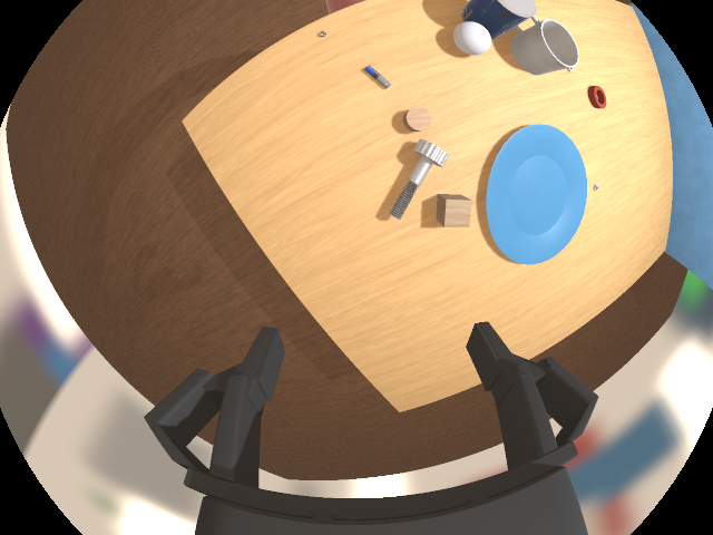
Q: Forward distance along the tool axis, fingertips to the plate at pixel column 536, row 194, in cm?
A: 28.3 cm
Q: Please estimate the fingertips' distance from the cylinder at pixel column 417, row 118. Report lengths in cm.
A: 30.2 cm
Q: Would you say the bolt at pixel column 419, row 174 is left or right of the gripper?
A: right
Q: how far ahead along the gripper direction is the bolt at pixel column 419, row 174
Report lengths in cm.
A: 25.8 cm
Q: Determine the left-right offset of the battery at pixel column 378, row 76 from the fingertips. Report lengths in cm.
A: right by 2.3 cm
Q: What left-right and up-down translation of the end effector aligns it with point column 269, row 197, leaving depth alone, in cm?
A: left by 14.7 cm / up by 0.5 cm
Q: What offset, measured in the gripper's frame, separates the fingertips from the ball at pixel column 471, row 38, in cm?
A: right by 14.8 cm / up by 25.8 cm / forward by 23.9 cm
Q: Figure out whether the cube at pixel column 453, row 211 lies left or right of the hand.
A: right
